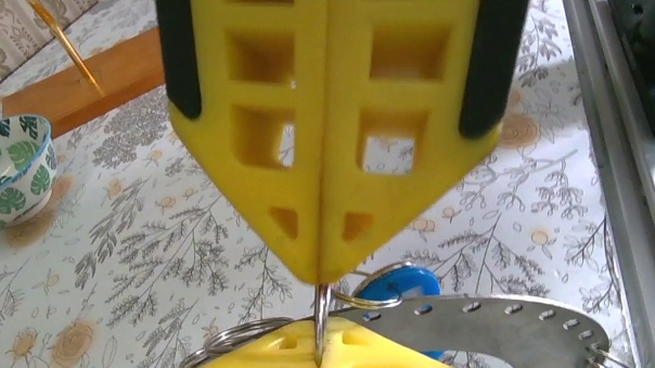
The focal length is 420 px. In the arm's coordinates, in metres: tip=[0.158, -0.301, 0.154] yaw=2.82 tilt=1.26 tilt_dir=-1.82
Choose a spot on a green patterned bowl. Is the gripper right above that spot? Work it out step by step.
Green patterned bowl: pixel (9, 156)
Going straight down, the gripper lands at: (320, 342)
Gap right in the picture ≈ -0.323 m
Gap up in the picture ≈ 0.263 m
Picture right, in the arm's axes = (cos(yaw), sin(yaw)) = (cos(2.82), sin(2.82)) = (-0.949, 0.316)
Picture up, in the arm's axes = (-sin(yaw), cos(yaw)) = (-0.316, -0.949)
Move = gap right · picture right + gap up · picture up = -0.323 · (-0.949, 0.316) + 0.263 · (-0.316, -0.949) = (0.223, -0.352) m
Goal = tip + move = (0.158, -0.301) + (0.223, -0.352) = (0.381, -0.653) m
Length of the move = √(0.223² + (-0.352)²) = 0.417 m
Lined up (within 0.02 m)? 0.417 ≥ 0.02, so no
